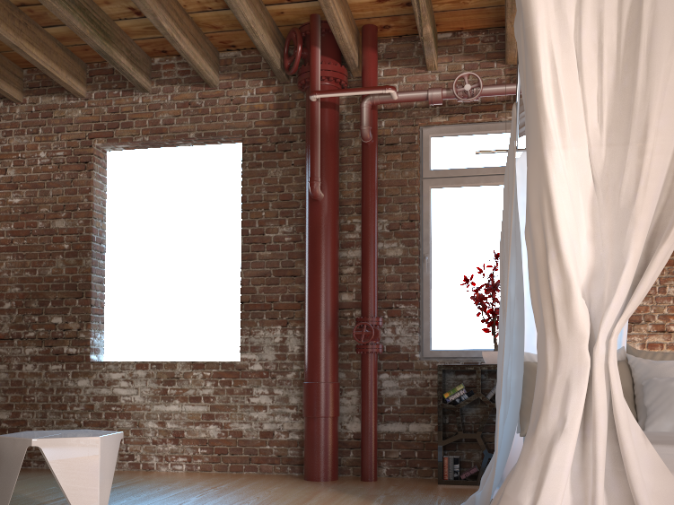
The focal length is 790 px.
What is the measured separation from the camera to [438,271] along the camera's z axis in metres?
6.05

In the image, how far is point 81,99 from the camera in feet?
22.4

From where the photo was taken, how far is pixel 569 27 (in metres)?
2.46

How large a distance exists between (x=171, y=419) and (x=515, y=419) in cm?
318

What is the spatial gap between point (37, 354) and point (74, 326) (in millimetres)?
407

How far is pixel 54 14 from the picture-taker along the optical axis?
19.8 feet

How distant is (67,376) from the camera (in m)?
6.48

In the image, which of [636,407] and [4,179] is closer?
[636,407]

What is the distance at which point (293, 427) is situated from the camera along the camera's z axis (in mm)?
6018

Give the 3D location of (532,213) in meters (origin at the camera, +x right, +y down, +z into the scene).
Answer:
(0.60, -0.12, 2.47)

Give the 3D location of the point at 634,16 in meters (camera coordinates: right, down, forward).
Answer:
(0.88, -0.70, 2.43)

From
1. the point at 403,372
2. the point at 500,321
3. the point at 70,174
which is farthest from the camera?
the point at 70,174

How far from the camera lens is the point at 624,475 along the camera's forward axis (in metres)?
2.30

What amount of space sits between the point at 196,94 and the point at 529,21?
451 cm

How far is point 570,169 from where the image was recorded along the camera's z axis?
2393 mm

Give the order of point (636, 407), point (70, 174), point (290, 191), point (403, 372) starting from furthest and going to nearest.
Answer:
point (70, 174) > point (290, 191) > point (403, 372) > point (636, 407)

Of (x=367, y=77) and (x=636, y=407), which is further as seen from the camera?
(x=367, y=77)

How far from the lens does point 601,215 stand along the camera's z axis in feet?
7.98

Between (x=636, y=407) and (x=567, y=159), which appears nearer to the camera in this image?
(x=567, y=159)

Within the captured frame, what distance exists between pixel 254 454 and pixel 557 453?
4.14m

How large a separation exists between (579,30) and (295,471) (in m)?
4.35

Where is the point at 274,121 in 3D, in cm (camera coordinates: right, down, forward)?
(-50, -103, 642)

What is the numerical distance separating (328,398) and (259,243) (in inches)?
54.9
